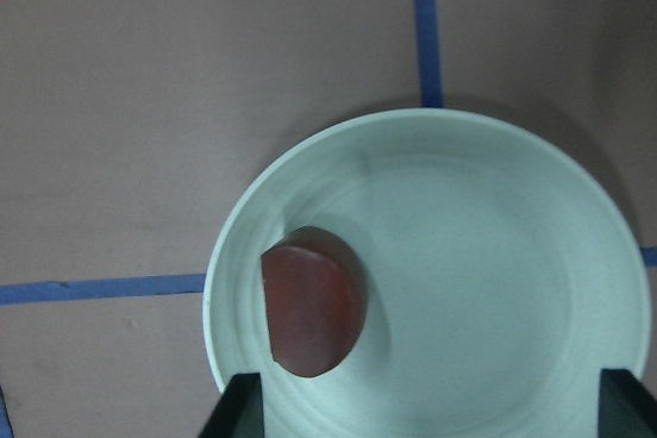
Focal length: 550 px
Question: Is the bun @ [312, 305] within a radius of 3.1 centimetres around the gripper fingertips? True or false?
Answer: False.

